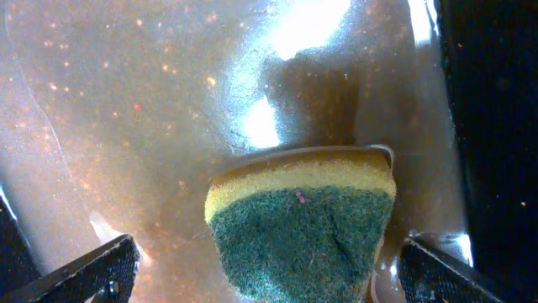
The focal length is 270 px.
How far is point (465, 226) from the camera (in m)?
0.090
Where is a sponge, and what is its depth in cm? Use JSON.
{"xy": [299, 205], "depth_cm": 7.5}
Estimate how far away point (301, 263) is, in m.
0.077
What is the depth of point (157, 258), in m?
0.112
